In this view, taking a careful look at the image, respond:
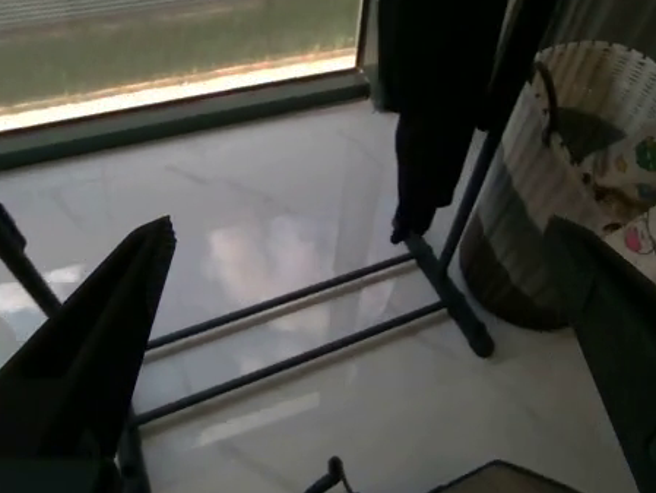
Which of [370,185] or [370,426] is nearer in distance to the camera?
[370,426]

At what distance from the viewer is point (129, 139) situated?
50.06 inches

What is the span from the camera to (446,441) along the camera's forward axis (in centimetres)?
88.1

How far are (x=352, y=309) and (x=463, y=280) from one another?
0.908 feet

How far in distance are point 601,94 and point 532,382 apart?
0.63 metres

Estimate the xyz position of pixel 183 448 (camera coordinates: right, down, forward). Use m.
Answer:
(-0.260, 0.362, 0.848)

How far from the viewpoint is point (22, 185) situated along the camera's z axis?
1169 mm

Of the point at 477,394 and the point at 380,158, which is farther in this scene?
the point at 380,158

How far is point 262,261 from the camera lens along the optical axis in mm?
1087

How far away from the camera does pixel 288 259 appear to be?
1.09 m

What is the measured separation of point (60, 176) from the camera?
3.924 feet

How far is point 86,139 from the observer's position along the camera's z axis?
4.043 feet

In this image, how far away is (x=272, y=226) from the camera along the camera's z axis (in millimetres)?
1145

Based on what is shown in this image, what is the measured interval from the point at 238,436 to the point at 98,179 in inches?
29.40

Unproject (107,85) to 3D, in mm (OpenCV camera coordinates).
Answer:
(-587, -428, 1247)

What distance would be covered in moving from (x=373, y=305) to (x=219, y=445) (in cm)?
41.8

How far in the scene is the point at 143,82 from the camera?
4.177ft

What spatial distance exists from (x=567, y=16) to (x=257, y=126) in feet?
2.93

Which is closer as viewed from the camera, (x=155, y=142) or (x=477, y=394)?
(x=477, y=394)

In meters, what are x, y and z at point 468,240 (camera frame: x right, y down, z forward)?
(0.312, -0.013, 1.075)

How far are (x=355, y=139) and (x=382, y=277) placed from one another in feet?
1.48
